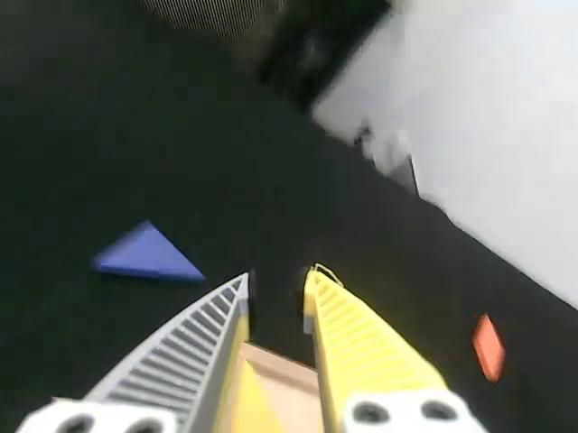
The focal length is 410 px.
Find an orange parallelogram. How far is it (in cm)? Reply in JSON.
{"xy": [487, 345], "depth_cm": 41.5}
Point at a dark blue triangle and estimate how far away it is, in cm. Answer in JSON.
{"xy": [148, 256], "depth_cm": 25.8}
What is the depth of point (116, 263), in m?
0.24
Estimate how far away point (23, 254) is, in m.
0.22
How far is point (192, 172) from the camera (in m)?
0.33
